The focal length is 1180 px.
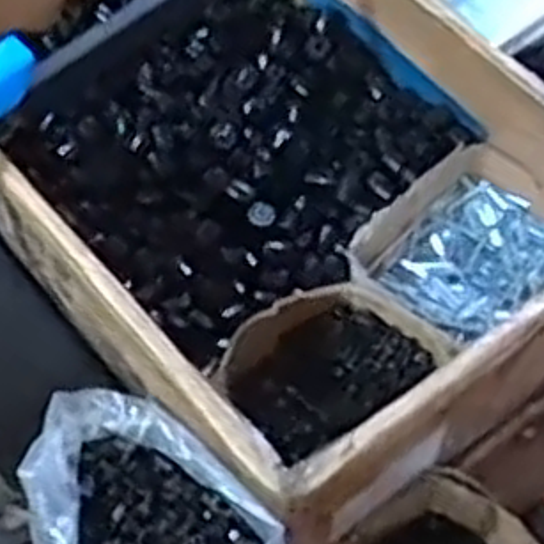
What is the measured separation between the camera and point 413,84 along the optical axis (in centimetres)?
98.7

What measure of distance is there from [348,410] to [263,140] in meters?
0.24

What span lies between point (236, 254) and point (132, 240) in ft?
0.28

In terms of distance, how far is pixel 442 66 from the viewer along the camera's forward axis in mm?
943

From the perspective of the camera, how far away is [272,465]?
71.5cm

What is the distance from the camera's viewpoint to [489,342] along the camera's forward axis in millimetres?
764

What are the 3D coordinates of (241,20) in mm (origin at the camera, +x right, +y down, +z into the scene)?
(-28, -223, 1058)

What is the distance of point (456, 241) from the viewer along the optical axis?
0.96 meters

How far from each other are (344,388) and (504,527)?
0.15 m

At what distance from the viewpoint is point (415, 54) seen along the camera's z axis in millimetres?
962

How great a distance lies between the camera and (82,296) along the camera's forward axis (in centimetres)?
81.3

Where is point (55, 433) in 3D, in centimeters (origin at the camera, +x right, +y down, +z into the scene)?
(-13.7, 10.2, 73.1)

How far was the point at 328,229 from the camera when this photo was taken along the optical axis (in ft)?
3.12

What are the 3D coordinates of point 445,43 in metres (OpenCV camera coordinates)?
(0.131, -0.173, 0.915)

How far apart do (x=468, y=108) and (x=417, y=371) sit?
22.5 cm

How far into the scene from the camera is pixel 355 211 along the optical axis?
3.174 ft
